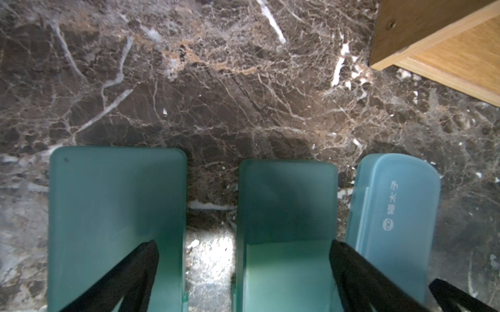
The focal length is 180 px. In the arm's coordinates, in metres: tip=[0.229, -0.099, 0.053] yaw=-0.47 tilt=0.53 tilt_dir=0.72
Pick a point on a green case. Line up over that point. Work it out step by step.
Green case: pixel (117, 193)
Where the gripper would land: (240, 236)
Offset right in the image ≈ -0.070 m
Offset up in the image ≈ 0.030 m
Image right, in the arm's axes = (cos(yaw), sin(yaw)) = (cos(-0.47), sin(-0.47)) = (0.892, -0.453)
Image up, in the arm's axes = (-sin(yaw), cos(yaw)) = (0.453, 0.892)
Move = offset right * image right + offset up * image up = -0.070 * (0.892, -0.453) + 0.030 * (0.453, 0.892) = (-0.049, 0.058) m
Target = tip + move = (0.229, -0.099) + (-0.049, 0.058) = (0.180, -0.041) m
Length of the move = sqrt((-0.049)^2 + 0.058^2) = 0.076 m
Lined up already (within 0.02 m)? 0.076 >= 0.02, so no
